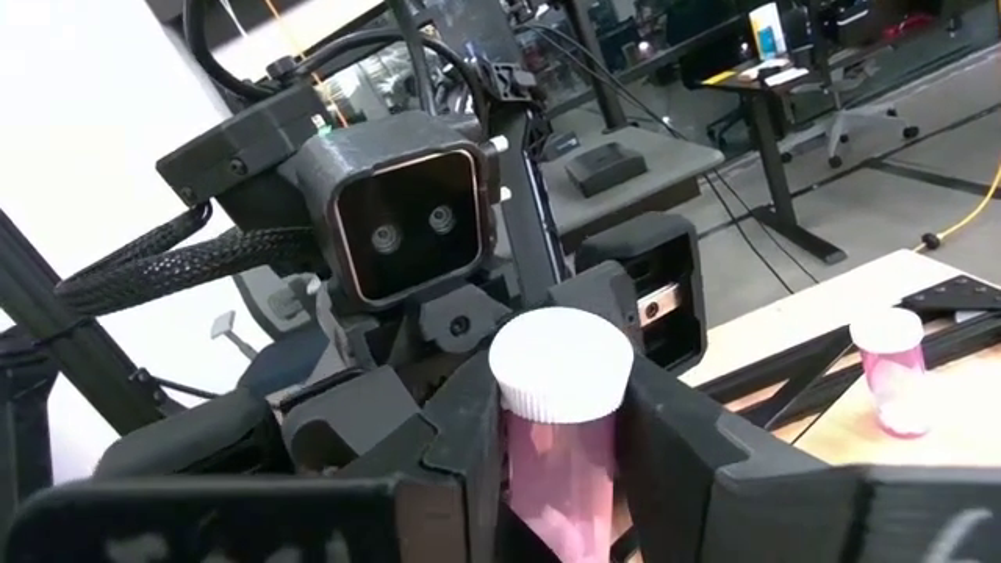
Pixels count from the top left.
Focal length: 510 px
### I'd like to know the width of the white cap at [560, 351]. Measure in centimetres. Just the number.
2.5

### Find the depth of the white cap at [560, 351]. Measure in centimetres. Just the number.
9.2

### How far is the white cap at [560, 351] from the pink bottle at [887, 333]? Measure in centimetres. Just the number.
20.9

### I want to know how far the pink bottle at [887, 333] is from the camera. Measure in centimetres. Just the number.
22.6

